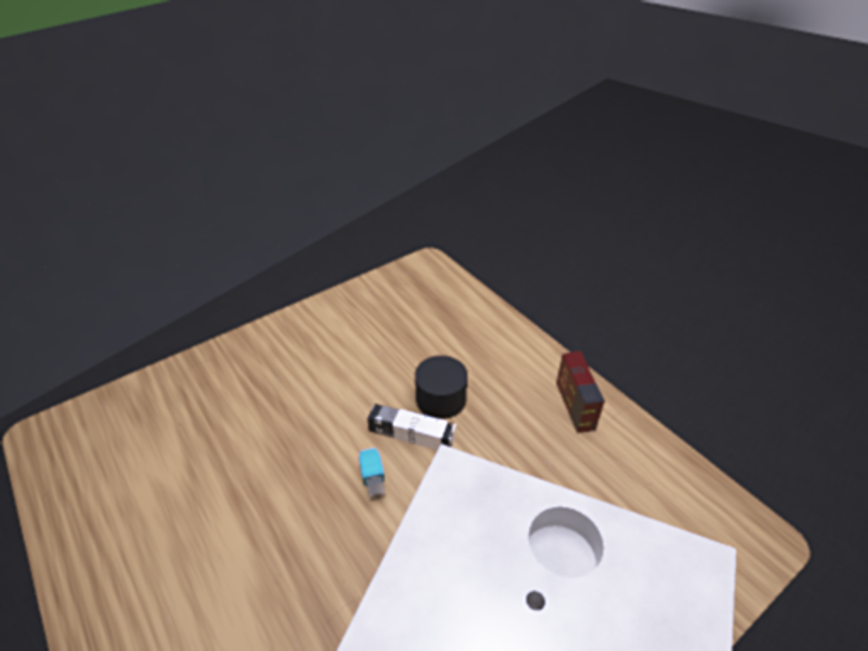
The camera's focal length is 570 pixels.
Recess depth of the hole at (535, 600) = 0.02 m
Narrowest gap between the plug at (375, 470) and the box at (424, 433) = 0.02 m
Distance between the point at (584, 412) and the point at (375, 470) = 0.17 m
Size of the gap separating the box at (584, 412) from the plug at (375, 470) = 0.16 m
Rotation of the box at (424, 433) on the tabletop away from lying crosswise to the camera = 18 degrees
